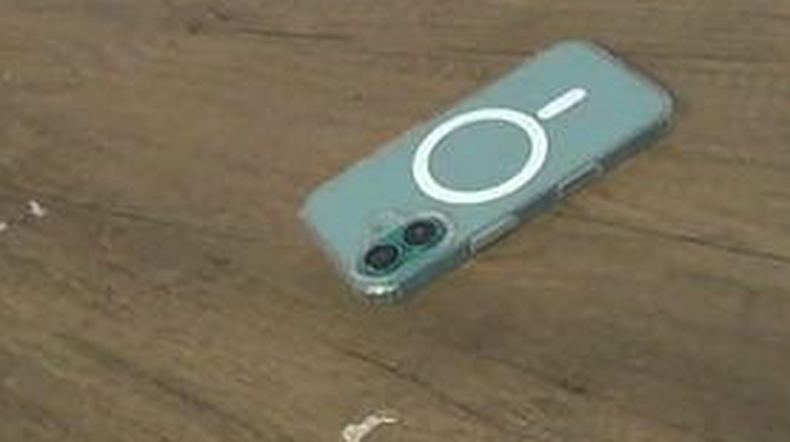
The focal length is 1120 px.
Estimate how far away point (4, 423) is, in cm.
45.9
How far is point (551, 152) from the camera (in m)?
0.45
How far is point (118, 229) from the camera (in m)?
0.52
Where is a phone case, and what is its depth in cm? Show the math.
Location: (534, 138)
Edges: (333, 261), (632, 72)
Span in pixels = √((632 − 333)² + (261 − 72)²) = 354 px
Actual span ≈ 15.0 cm
Depth = focal length × actual span / span in pixels = 1120 × 15.0 / 354 = 47.5 cm
